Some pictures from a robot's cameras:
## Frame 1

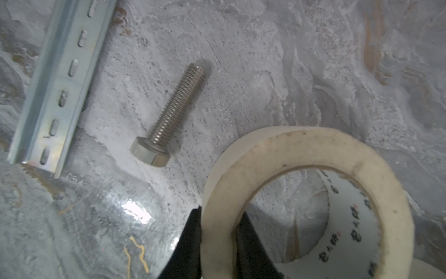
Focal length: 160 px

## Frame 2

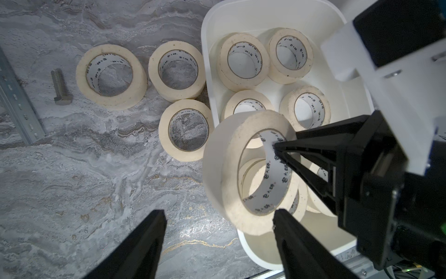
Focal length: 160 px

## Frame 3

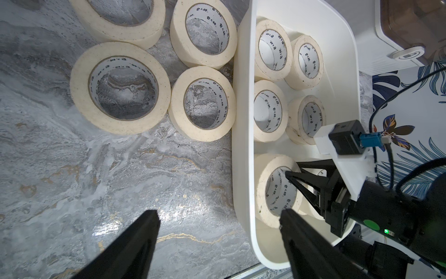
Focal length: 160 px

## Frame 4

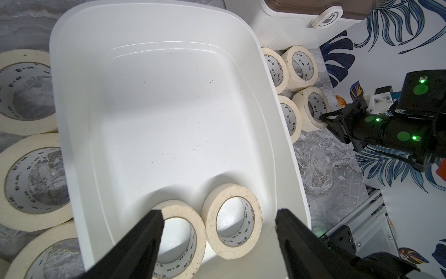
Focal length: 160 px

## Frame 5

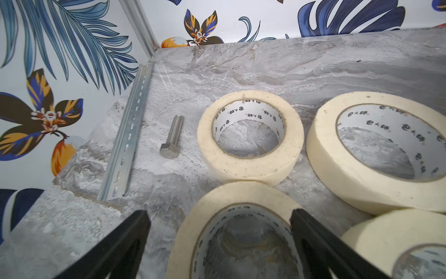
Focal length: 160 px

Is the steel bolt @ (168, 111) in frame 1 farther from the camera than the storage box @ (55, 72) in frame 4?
No
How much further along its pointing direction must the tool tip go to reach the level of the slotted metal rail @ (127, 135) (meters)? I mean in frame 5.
0.152 m
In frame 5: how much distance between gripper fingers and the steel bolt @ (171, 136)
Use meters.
0.139 m
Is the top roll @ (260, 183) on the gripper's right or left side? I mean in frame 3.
Right
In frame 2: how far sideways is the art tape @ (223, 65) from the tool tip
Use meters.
Right: 0.008 m
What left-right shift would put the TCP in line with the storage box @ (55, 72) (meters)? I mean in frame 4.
Left: 0.194 m
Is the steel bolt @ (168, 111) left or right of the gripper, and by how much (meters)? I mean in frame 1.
Left: 0.032 m
